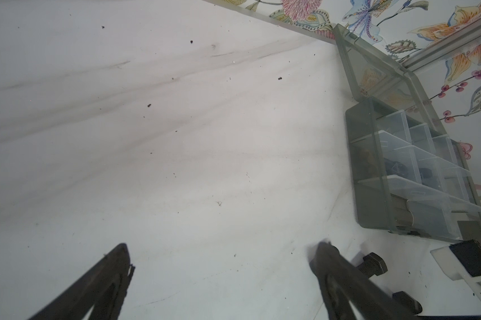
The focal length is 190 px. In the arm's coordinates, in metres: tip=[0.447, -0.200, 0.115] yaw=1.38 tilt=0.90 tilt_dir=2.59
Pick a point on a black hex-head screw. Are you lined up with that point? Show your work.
Black hex-head screw: at (373, 266)
Going straight down, the gripper lands at: (180, 238)
Offset right in the image: about 0.249 m
Offset up in the image: about -0.039 m
Image right, in the arm's axes = (cos(yaw), sin(yaw)) = (cos(1.38), sin(1.38)) = (0.190, 0.982)
Image up, in the arm's axes = (-sin(yaw), cos(yaw)) = (-0.982, 0.190)
Move = offset right * image right + offset up * image up = 0.249 * (0.190, 0.982) + (-0.039) * (-0.982, 0.190) = (0.086, 0.237) m
New position = tip + move = (0.447, -0.200) + (0.086, 0.237) = (0.533, 0.037) m
Length of the move = sqrt(0.086^2 + 0.237^2) = 0.252 m
Lined up (within 0.02 m)? 0.252 >= 0.02, so no
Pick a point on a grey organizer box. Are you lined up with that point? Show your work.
Grey organizer box: at (416, 196)
Going straight down, the gripper lands at: (180, 238)
Offset right in the image: about 0.383 m
Offset up in the image: about 0.048 m
Image right, in the arm's axes = (cos(yaw), sin(yaw)) = (cos(1.38), sin(1.38)) = (0.190, 0.982)
Image up, in the arm's axes = (-sin(yaw), cos(yaw)) = (-0.982, 0.190)
Move = offset right * image right + offset up * image up = 0.383 * (0.190, 0.982) + 0.048 * (-0.982, 0.190) = (0.026, 0.385) m
New position = tip + move = (0.447, -0.200) + (0.026, 0.385) = (0.473, 0.185) m
Length of the move = sqrt(0.026^2 + 0.385^2) = 0.386 m
Lined up (within 0.02 m)? 0.386 >= 0.02, so no
